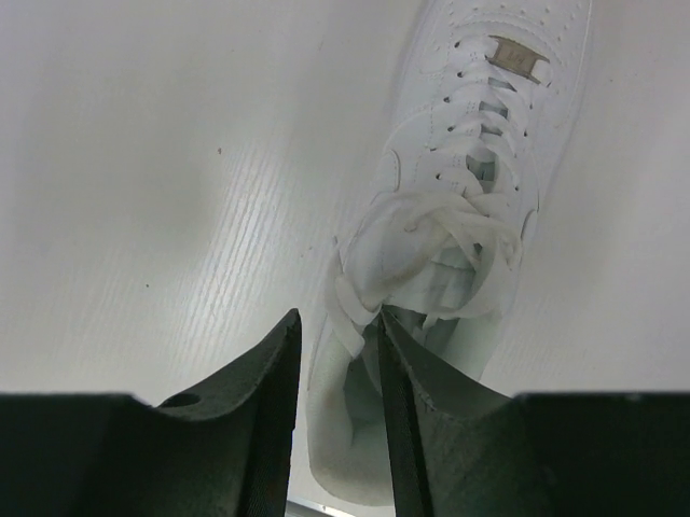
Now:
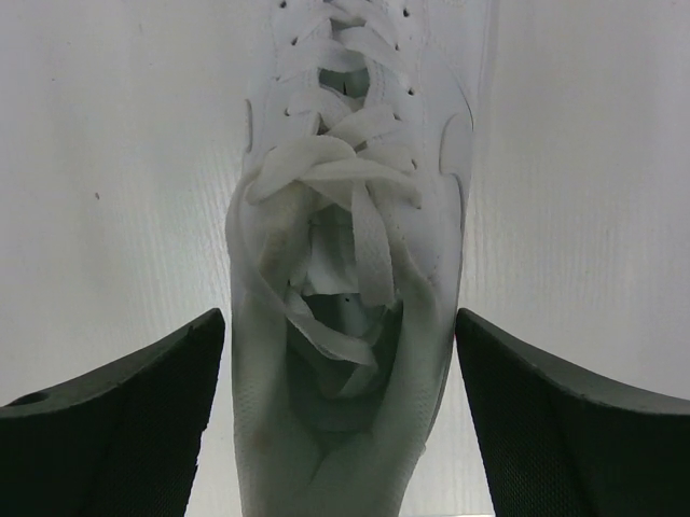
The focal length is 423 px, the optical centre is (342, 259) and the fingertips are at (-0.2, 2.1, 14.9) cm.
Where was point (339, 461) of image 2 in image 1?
[365, 437]
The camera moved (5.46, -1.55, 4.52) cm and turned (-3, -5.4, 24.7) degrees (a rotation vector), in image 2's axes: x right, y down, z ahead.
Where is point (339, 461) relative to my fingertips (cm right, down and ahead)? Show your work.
Same point in image 1: (365, 437)
Lens distortion: small
Without the rotation = (365, 437) rotated by (3, 5.4, -24.7) degrees = (471, 381)
Shift in x = 471 - 339 = 132 px
Pixels from centre = 471 - 342 = 129 px
Depth = (focal length * move right - pixels from centre * move ahead) / shift = (423 * 5.46 - 129 * 4.52) / 132 = (2309.58 - 583.08) / 132 = 1726.5 / 132 = 13.1 cm
Right of the camera = (x - centre x) * depth / focal length = (339 - 342) * 13.1 / 423 = -0.1 cm
Down from the camera = (y - centre y) * depth / focal length = (461 - 259) * 13.1 / 423 = 6.3 cm
Offset = (right, down, depth) - fingertips = (-0.1, 6.3, 13.1) - (-0.2, 2.1, 14.9) = (0.1, 4.2, -1.8) cm
Between the fingers? maybe
